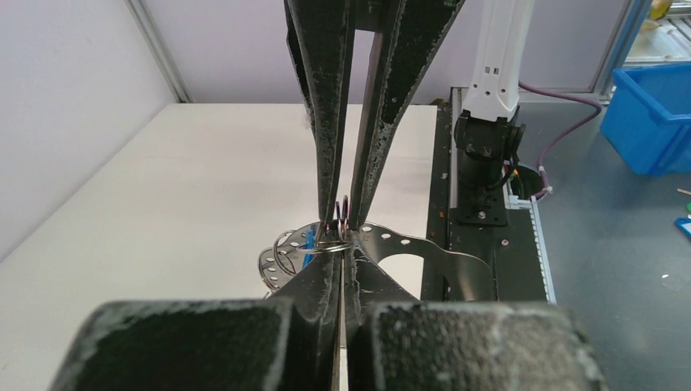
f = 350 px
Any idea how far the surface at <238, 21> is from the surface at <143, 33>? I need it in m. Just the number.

0.251

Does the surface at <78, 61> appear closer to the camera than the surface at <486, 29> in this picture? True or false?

false

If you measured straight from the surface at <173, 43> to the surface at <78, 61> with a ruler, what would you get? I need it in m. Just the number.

0.231

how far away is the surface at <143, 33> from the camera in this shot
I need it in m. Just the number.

0.846

